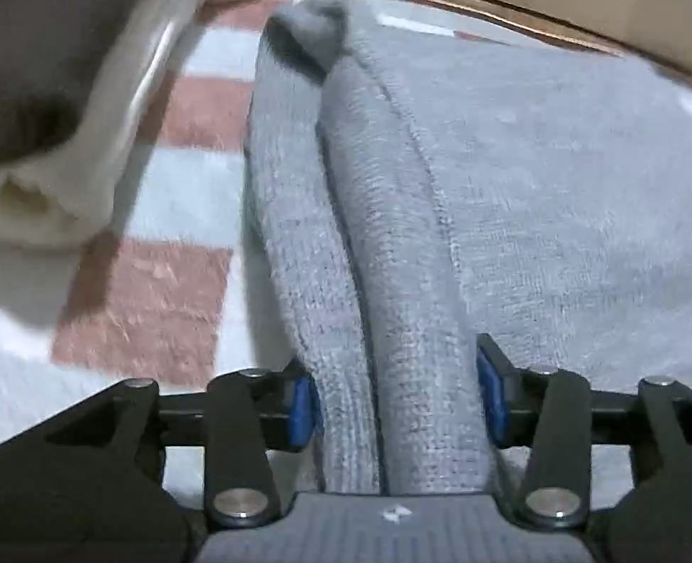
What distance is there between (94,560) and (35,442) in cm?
2.9

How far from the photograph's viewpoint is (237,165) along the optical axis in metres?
0.287

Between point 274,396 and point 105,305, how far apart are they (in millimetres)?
151

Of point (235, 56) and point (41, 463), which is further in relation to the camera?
point (235, 56)

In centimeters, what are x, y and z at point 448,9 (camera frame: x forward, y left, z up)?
(47.5, -9.9, 26.9)

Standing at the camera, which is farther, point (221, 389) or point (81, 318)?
point (81, 318)

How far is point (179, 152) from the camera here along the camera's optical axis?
282 mm

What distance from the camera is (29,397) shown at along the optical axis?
7.54 inches

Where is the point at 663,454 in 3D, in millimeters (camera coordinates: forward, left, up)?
(67, -47, -27)

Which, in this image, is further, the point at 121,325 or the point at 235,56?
the point at 235,56

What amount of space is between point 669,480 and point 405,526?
0.121 ft

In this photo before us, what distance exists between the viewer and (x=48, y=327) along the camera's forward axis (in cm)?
21.0

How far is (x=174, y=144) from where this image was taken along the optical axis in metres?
0.284

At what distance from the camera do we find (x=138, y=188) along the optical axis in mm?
260

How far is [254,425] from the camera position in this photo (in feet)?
0.287

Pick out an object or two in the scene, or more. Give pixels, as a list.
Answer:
- grey knitted garment (530, 182)

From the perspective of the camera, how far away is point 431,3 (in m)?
0.471

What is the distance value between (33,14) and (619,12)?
53.2 centimetres
